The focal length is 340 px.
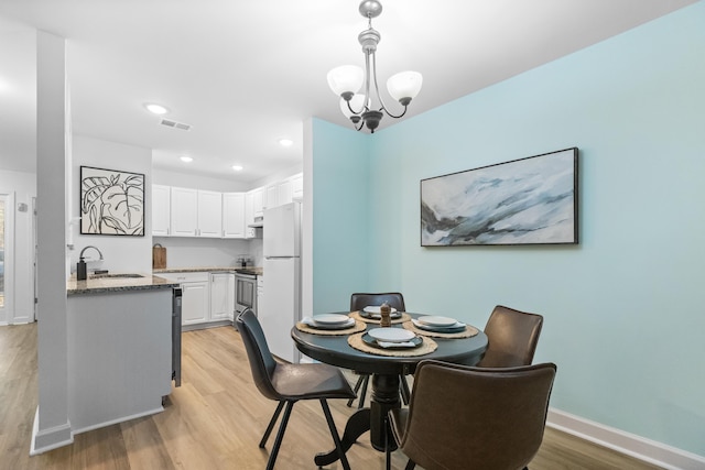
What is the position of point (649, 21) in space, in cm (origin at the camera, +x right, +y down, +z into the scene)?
(165, -119, 191)

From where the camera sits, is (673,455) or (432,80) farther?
(432,80)

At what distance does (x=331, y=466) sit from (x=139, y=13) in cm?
263

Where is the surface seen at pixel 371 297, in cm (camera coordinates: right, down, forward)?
(15, 48, 262)

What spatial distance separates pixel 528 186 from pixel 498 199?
0.74 feet

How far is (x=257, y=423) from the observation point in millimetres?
2303

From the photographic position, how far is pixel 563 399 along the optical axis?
2240 millimetres

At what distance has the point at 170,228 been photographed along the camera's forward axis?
4.99 m

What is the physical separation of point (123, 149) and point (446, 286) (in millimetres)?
3890

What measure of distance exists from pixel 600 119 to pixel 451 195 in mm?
1101

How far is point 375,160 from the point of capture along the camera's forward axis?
3613mm

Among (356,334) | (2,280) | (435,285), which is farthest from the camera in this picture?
(2,280)

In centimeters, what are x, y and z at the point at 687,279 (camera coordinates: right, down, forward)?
(174, 23, 179)

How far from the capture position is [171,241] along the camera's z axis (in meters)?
5.32

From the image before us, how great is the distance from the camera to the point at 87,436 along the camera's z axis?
2.13 m

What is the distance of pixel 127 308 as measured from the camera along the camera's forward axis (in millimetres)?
2354

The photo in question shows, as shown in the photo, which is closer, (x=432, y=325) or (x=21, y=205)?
(x=432, y=325)

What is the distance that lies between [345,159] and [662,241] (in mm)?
2522

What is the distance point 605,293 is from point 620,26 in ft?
5.05

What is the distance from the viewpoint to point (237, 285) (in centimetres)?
498

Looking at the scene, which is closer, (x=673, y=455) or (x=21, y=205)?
(x=673, y=455)

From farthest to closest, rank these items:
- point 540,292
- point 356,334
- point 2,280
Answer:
point 2,280 > point 540,292 > point 356,334

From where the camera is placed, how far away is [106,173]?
3871 millimetres
